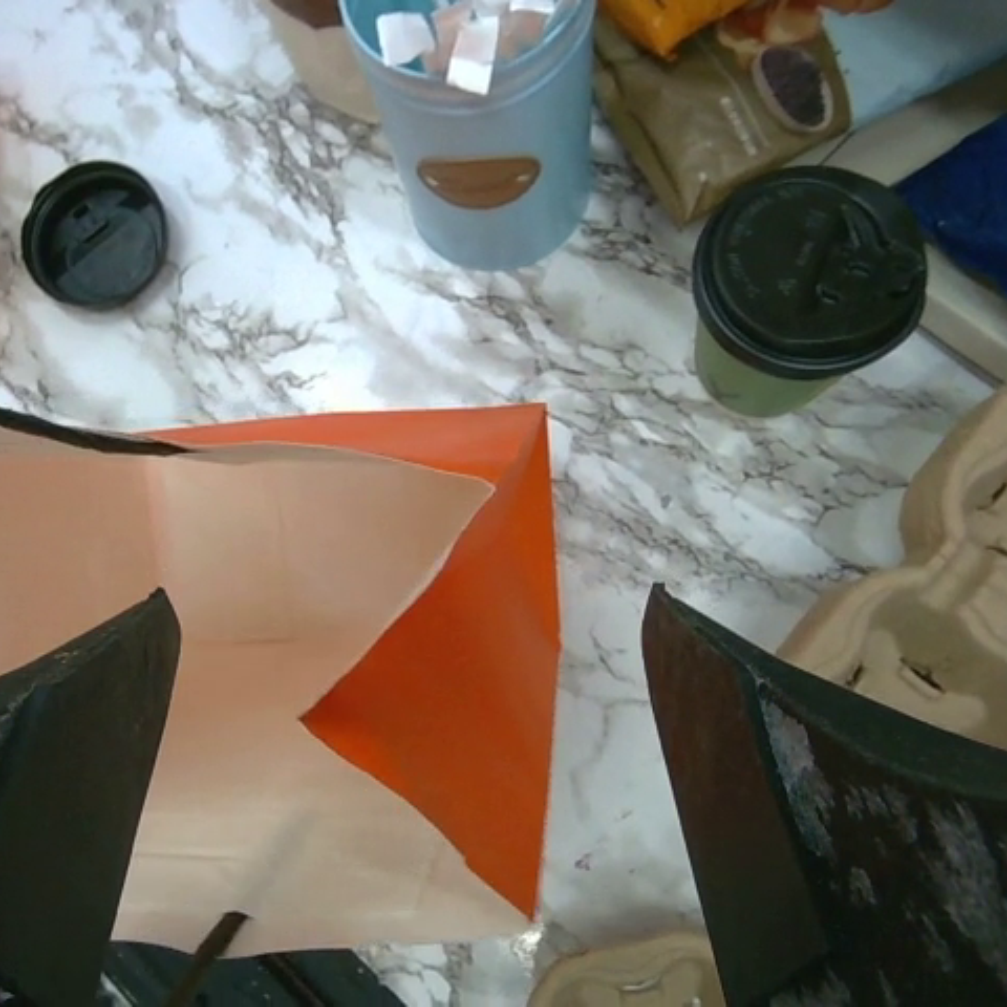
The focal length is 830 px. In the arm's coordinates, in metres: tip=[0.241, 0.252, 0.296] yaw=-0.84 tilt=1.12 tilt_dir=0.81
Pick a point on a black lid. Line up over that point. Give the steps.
Black lid: at (808, 261)
Going straight down, the gripper lands at: (517, 679)
Error right in the image: about 0.128 m
Error up in the image: about 0.154 m
Image right, in the arm's axes = (cos(yaw), sin(yaw)) = (cos(-0.84), sin(-0.84)) = (0.667, -0.745)
Image up, in the arm's axes = (-sin(yaw), cos(yaw)) = (0.745, 0.667)
Move = error right * image right + error up * image up = 0.128 * (0.667, -0.745) + 0.154 * (0.745, 0.667) = (0.200, 0.007) m
Goal = tip + move = (0.241, 0.252) + (0.200, 0.007) = (0.441, 0.259) m
Distance to move = sqrt(0.200^2 + 0.007^2) = 0.200 m
Already lined up (within 0.02 m)? 0.200 >= 0.02, so no
